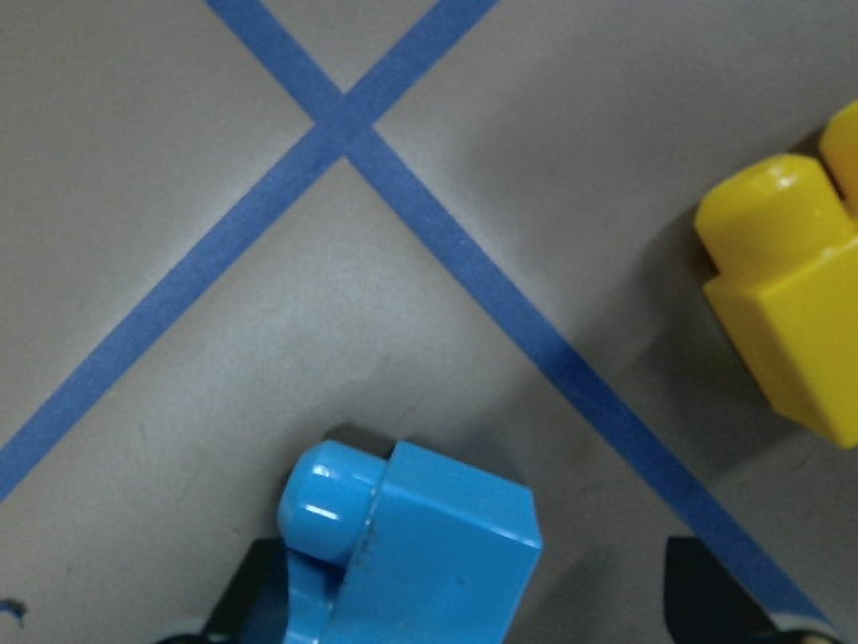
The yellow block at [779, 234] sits 101 millimetres from the gripper's fingertips.
